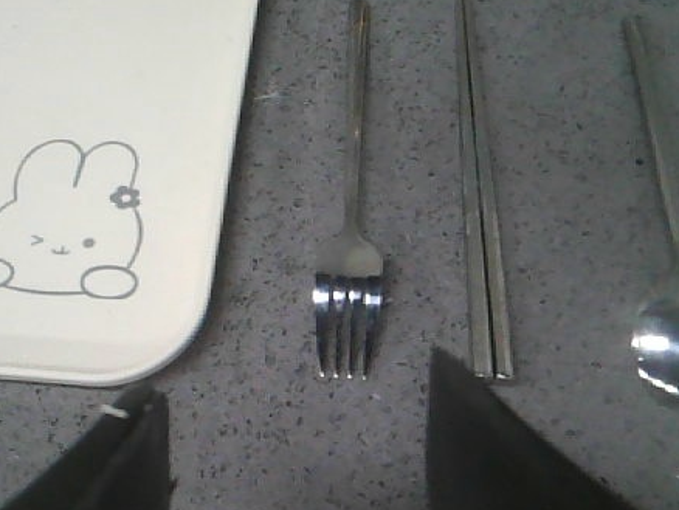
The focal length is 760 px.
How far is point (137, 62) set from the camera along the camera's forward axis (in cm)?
33.0

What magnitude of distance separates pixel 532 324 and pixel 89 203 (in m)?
0.172

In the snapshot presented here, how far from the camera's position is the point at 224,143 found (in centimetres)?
29.8

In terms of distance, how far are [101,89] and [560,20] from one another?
20.8 centimetres

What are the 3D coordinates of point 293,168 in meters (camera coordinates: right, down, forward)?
(-0.018, -0.035, 0.306)

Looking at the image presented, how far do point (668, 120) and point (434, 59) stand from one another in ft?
0.324

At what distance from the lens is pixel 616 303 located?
281 mm

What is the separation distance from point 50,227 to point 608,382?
0.681ft

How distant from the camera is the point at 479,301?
278 millimetres

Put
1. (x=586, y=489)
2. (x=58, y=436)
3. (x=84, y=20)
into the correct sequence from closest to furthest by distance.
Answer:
(x=586, y=489), (x=58, y=436), (x=84, y=20)

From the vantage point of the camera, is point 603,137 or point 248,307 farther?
point 603,137

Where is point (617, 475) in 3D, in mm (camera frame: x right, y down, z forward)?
(86, 68, 250)

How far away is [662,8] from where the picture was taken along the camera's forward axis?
359 millimetres

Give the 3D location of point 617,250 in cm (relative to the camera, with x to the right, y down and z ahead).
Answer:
(10.2, -0.2, 29.2)

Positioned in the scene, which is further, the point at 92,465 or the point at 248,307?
the point at 248,307

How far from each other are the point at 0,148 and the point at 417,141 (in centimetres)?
17.1

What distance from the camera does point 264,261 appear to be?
0.283m

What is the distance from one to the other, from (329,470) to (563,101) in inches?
7.26

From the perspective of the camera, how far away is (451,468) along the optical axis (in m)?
0.104

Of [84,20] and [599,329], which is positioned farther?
[84,20]

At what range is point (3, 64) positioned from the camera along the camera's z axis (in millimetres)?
326

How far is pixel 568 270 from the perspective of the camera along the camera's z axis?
0.287 metres

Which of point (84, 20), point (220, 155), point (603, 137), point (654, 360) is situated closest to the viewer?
point (654, 360)
